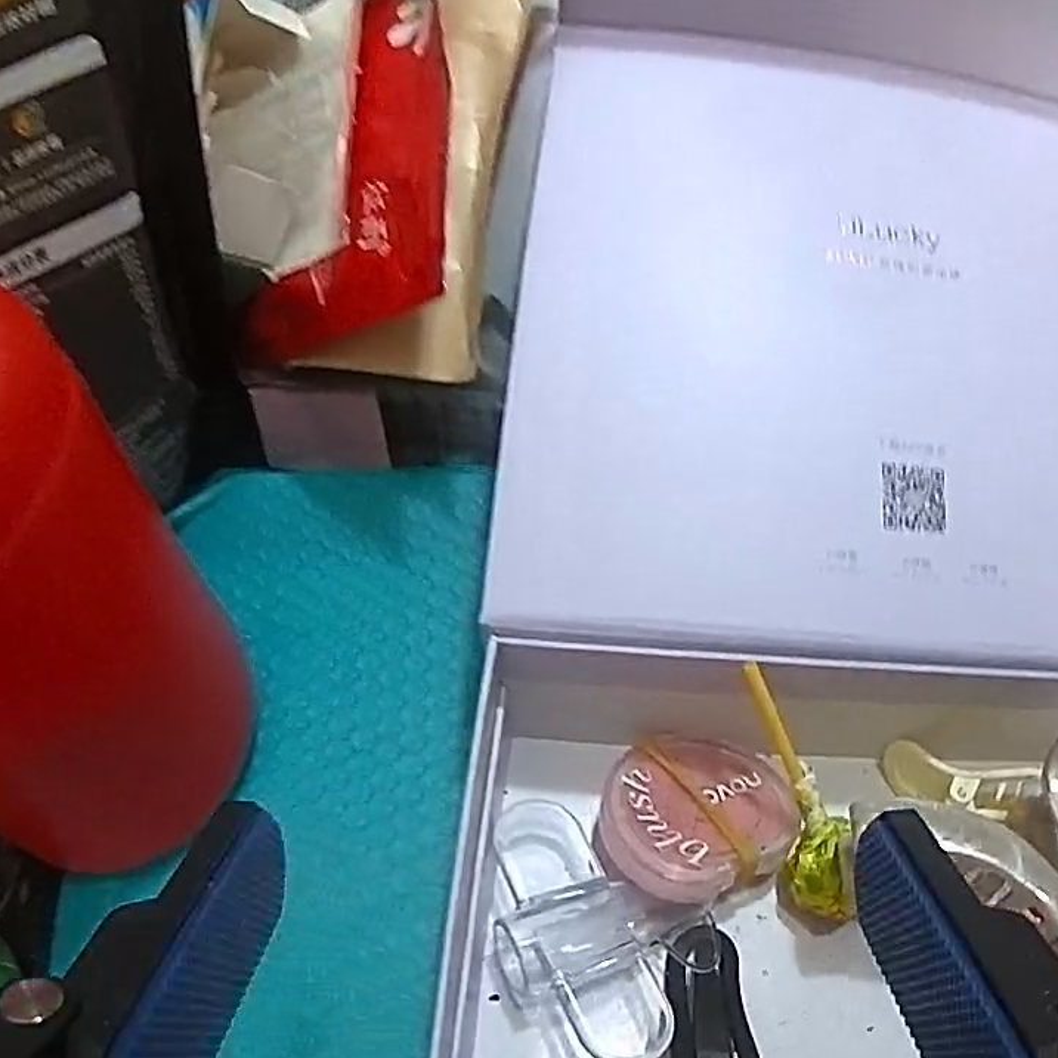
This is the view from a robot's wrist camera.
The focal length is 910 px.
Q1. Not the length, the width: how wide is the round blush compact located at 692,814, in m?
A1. I'd say 0.053 m.

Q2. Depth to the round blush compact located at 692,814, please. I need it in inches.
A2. Its depth is about 9.2 in.

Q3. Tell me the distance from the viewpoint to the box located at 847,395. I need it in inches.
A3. Its depth is about 9.4 in.

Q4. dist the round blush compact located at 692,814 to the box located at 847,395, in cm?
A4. Approximately 12.2 cm.

